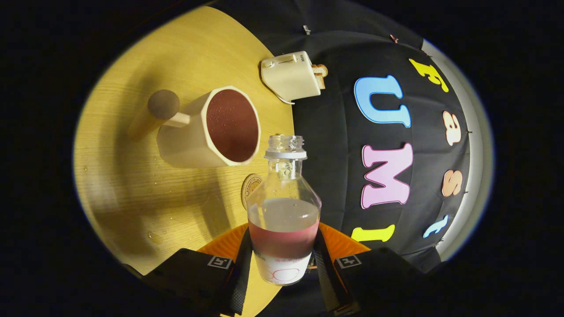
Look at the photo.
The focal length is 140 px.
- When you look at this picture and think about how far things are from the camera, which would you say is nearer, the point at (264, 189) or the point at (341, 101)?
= point at (264, 189)
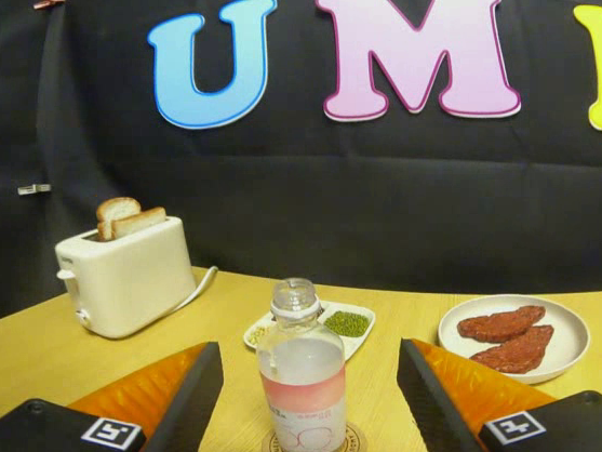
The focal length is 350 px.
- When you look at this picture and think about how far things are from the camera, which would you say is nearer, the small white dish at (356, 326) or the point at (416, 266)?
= small white dish at (356, 326)
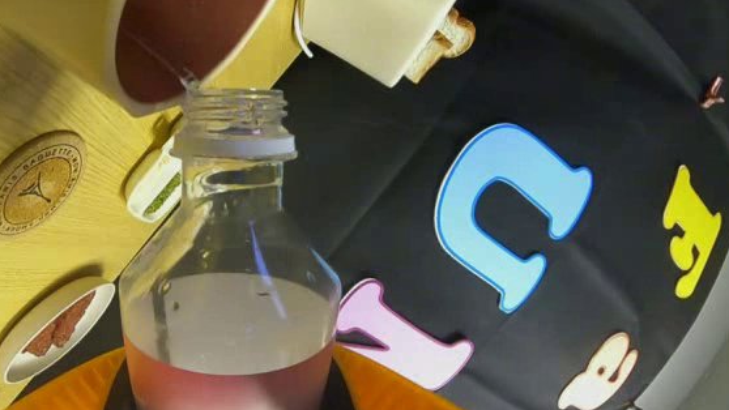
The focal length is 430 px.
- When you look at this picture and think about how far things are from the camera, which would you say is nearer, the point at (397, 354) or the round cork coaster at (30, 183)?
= round cork coaster at (30, 183)
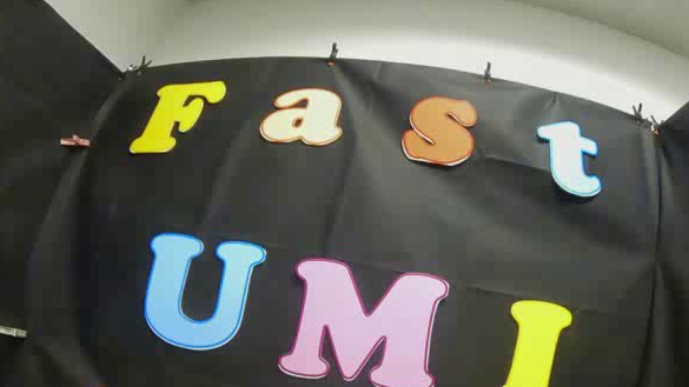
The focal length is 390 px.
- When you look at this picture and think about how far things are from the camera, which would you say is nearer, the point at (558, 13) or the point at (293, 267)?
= point at (293, 267)
